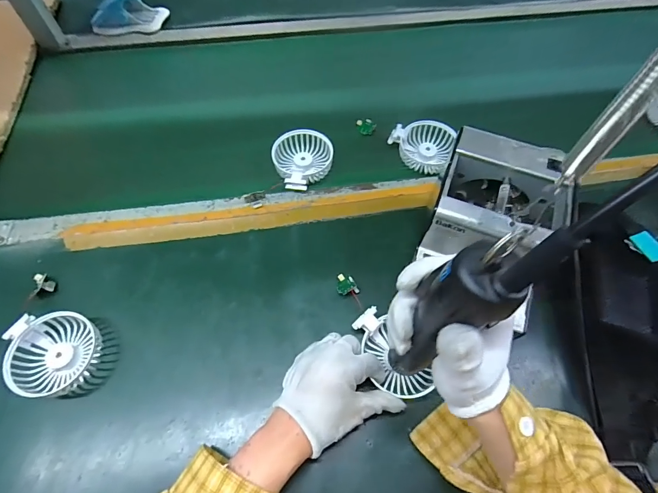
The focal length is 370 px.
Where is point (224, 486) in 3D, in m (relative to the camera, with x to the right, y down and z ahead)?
(-0.087, 0.201, 0.307)

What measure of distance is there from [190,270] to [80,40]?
565mm

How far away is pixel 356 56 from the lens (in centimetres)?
76.2

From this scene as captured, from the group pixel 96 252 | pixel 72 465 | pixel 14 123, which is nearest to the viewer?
pixel 72 465

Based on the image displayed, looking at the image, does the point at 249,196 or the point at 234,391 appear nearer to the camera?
the point at 234,391

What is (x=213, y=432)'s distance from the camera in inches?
15.25

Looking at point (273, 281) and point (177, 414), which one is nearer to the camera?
point (177, 414)

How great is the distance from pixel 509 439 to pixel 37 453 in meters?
0.439

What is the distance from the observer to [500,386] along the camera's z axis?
0.251 metres

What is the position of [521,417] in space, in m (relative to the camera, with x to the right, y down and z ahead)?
(0.137, 0.122, 0.260)

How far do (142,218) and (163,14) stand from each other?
48.2 cm

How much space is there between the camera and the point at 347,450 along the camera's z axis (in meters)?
0.381

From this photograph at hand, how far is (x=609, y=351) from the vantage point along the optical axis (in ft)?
1.281

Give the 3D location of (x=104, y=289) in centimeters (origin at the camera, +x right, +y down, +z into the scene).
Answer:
(-28.3, 5.4, 46.1)

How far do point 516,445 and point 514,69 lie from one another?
2.078 ft

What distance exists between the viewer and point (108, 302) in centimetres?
45.4

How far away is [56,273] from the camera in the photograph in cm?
46.9

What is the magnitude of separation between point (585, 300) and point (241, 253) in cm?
41.0

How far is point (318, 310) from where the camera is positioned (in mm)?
443

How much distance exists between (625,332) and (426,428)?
0.230 m

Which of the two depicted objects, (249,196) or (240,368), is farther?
(249,196)

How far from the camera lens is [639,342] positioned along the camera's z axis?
37.3 cm

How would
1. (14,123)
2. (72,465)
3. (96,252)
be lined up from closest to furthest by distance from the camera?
(72,465) → (96,252) → (14,123)
